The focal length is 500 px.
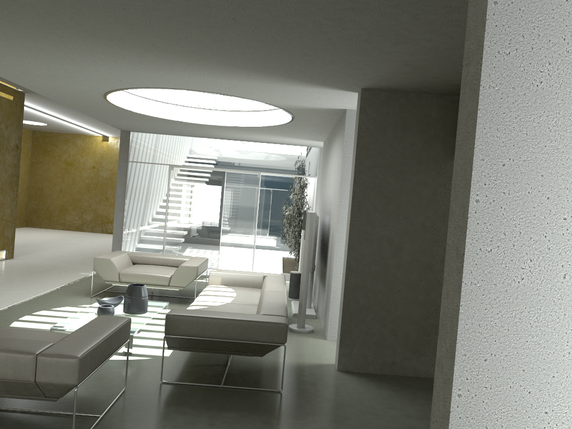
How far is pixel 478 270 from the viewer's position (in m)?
1.77

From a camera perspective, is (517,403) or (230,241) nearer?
(517,403)

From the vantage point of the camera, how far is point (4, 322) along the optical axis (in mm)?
5427

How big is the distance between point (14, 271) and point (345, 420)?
709 centimetres

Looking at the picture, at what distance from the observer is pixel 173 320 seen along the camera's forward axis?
406 centimetres

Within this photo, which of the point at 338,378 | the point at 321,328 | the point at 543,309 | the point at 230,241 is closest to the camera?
the point at 543,309

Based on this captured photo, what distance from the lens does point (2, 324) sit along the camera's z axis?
5.36 metres

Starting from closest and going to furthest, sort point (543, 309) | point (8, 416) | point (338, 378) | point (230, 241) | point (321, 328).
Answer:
point (543, 309) < point (8, 416) < point (338, 378) < point (321, 328) < point (230, 241)

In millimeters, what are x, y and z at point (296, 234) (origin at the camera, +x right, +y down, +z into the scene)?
(217, 416, 10403)

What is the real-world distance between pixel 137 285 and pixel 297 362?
2.05 m

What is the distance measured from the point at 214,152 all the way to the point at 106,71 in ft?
15.9

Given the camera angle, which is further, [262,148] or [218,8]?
[262,148]

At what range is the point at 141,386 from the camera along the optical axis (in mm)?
3978

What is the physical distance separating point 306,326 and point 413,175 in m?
2.53

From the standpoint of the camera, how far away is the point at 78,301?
6.71 meters

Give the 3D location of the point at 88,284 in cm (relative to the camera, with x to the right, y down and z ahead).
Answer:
(-315, 112, 791)

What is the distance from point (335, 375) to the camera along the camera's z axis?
462 centimetres

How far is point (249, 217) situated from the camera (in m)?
9.69

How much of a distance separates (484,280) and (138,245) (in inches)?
344

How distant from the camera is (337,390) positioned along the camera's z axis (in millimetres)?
4231

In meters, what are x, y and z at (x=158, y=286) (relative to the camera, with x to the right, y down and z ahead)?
(-1.79, 1.02, 6.98)

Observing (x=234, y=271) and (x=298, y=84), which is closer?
(x=298, y=84)

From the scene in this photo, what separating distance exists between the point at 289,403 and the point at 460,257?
8.30ft
